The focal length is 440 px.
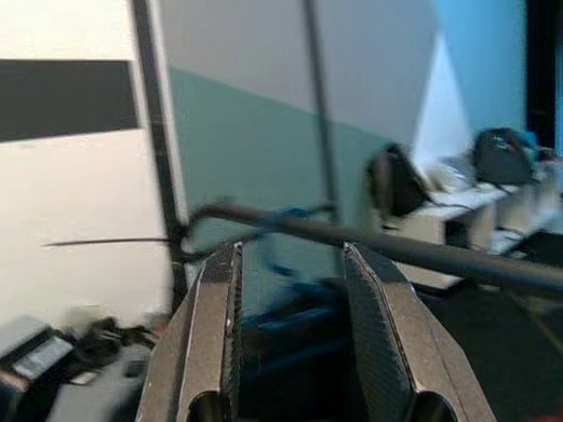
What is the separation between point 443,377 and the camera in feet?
0.236

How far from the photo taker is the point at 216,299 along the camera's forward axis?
0.085m

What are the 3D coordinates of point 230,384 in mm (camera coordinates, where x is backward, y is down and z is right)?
(-70, 28, -8)

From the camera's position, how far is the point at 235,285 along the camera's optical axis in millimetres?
92

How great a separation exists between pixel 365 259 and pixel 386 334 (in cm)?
2.1

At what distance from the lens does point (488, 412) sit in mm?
69

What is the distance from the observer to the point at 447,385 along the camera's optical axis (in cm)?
7.1

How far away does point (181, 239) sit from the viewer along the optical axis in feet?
1.623

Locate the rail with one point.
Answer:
(431, 258)

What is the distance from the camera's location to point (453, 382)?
72 mm

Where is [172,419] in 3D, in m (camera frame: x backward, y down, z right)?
(-0.066, 0.031, -0.016)

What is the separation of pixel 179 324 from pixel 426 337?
44 mm

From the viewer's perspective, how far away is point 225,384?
6.8 cm

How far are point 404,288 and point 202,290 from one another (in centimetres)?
4.0
